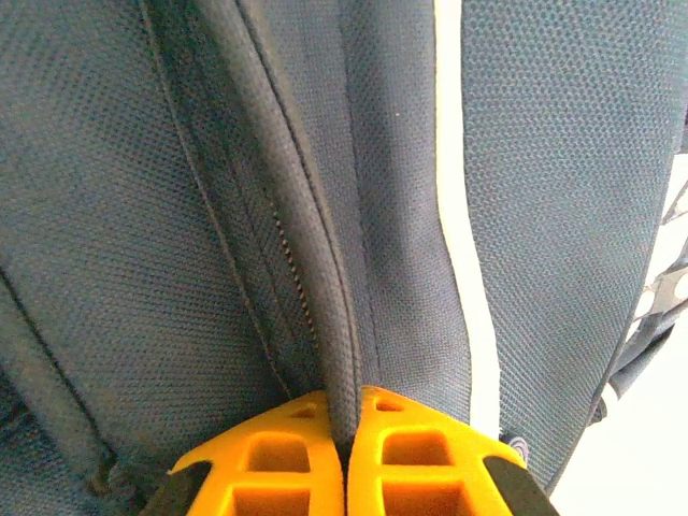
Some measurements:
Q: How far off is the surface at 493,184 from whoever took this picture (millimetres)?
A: 96 mm.
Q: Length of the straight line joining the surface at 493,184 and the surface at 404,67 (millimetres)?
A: 35 mm.
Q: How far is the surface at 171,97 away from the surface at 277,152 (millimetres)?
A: 22 mm.
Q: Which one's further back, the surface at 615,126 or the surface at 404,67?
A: The surface at 615,126.
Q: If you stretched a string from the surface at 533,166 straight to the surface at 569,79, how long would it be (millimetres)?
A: 20 mm.
